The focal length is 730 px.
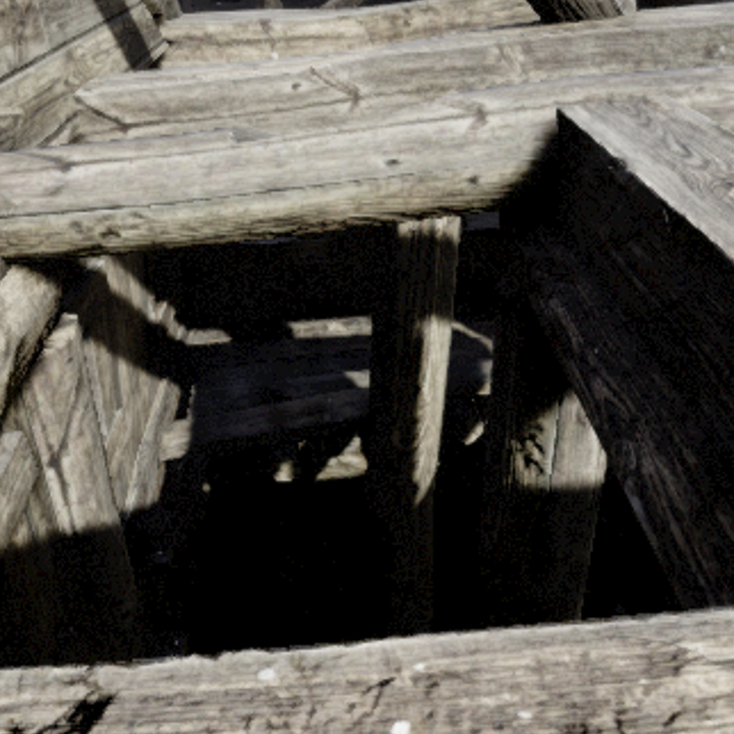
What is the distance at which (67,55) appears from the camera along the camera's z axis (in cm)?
373

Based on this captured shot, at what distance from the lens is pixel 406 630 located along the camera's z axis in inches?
259

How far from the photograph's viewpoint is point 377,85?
3.88m

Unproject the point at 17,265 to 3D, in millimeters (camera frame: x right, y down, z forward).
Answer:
(-1419, -419, 2828)

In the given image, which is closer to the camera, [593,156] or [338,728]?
[338,728]

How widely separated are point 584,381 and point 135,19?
177 inches

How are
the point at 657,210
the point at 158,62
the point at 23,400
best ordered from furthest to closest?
the point at 158,62
the point at 23,400
the point at 657,210

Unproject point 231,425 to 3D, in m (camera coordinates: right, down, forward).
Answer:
(-1.21, 0.48, 6.35)

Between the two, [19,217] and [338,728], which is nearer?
[338,728]

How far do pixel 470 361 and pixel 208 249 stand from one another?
280 cm

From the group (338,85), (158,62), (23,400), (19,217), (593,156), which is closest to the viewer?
(593,156)

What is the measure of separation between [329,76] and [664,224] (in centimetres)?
244

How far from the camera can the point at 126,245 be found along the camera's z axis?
268 cm

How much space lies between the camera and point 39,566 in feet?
10.4

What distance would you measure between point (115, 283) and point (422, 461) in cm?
258

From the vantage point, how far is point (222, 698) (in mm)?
882

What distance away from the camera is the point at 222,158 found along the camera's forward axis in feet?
8.25

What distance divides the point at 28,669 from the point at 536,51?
3826 mm

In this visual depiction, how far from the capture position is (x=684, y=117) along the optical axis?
2376 mm

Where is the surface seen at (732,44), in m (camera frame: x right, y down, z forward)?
(1.92, -1.72, 3.88)

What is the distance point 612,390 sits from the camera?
6.93ft

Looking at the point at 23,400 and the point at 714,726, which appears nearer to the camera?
the point at 714,726

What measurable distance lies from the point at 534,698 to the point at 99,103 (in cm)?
383
